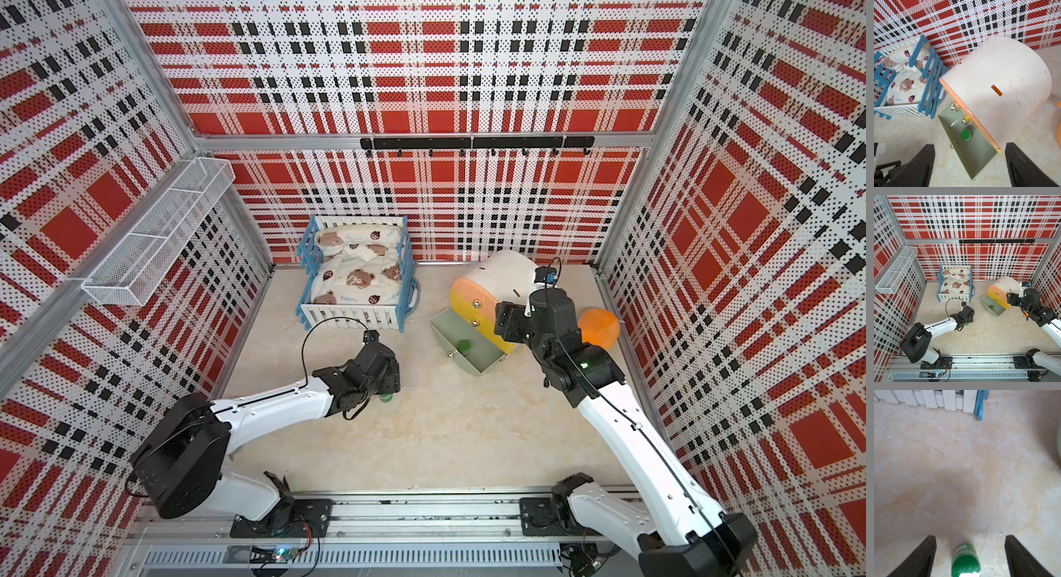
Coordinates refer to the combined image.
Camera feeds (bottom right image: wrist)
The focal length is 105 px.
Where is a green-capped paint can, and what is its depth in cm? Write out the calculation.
Pixel: (965, 560)
Opposite edges: (951, 559), (978, 559)
Span in pixels = 978 - 951 = 27 px
Real span ~ 3.0 cm
Distance from the camera = focal length * real span / span in pixels = 105 * 3.0 / 27 = 11.7 cm
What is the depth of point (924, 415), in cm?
17.8
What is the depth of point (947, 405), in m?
0.171
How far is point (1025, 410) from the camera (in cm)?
20.6
